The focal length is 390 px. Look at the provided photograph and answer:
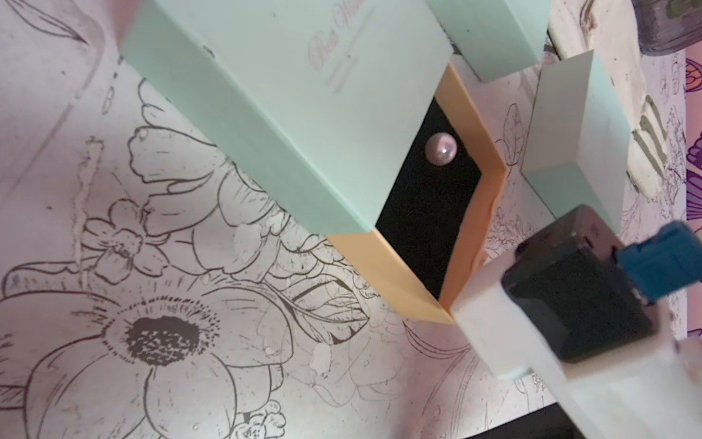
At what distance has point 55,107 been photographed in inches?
4.28

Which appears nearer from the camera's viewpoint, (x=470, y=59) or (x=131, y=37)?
(x=131, y=37)

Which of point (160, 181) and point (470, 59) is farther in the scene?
point (470, 59)

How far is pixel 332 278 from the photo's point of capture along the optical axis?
0.569 feet

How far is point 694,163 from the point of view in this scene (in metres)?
0.699

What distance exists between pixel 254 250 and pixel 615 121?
0.307 metres

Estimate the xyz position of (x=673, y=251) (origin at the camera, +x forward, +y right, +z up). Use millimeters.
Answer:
(109, 83, -8)

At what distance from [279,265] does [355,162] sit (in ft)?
0.164

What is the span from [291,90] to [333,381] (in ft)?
0.374

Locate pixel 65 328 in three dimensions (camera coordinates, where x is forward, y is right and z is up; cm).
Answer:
(10.6, -8.2, -3.0)

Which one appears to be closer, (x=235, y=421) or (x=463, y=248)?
(x=235, y=421)

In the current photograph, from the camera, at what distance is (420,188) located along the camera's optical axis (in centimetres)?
18.5

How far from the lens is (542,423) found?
0.174m

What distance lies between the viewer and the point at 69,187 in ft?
0.359

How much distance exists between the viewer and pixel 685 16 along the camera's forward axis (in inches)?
18.62

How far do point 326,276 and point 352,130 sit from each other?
2.48 inches

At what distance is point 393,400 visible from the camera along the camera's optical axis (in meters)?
0.193
